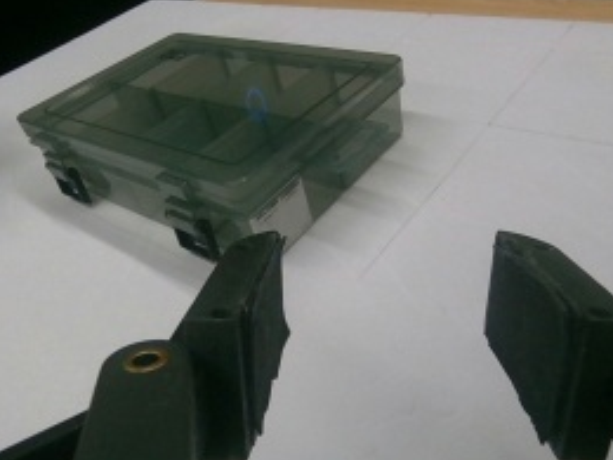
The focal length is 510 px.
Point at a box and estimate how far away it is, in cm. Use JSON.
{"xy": [222, 142], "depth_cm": 25.5}
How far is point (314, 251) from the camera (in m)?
0.246
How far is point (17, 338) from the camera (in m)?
0.239
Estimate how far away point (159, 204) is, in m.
0.263
